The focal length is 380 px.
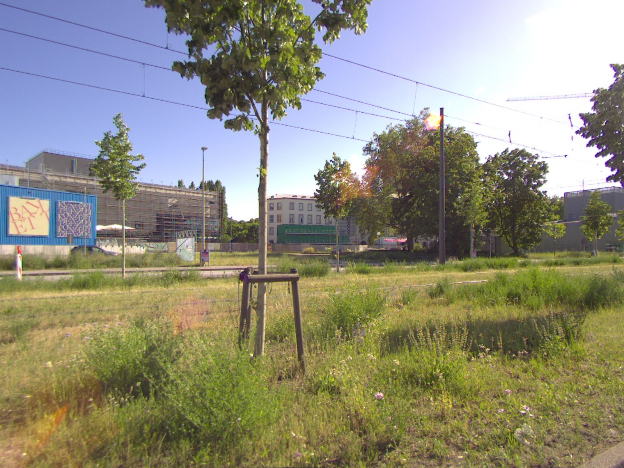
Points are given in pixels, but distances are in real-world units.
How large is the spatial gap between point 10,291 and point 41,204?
44.2m

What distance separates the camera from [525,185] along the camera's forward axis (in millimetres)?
59843

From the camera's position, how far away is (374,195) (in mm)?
62847

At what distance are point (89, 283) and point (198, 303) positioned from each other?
18.2 feet

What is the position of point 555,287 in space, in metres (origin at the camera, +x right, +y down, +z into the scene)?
(5.92, 1.26, 9.69)

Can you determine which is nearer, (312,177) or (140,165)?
(140,165)

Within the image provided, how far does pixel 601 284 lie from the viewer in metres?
9.71

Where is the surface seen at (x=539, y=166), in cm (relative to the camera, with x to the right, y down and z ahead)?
(3260, -936, 5715)

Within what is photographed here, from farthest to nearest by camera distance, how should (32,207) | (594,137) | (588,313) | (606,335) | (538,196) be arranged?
1. (538,196)
2. (32,207)
3. (594,137)
4. (588,313)
5. (606,335)

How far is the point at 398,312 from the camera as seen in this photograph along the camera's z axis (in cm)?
789

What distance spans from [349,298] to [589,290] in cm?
664

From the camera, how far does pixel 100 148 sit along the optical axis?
1395cm

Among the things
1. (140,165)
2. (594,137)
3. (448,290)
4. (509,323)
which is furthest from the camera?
(140,165)

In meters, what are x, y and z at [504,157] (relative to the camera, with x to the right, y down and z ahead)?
(29.65, -11.42, 61.23)

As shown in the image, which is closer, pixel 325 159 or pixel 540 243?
pixel 325 159

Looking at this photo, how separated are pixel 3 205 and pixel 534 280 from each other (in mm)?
52521

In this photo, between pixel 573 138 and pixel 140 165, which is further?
pixel 140 165

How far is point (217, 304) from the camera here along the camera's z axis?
27.2 feet

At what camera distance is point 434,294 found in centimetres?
1026

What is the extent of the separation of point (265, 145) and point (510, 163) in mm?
64337

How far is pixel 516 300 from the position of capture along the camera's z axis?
951 centimetres

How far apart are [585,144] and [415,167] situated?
40.6 m

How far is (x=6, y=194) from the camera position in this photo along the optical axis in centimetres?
4274
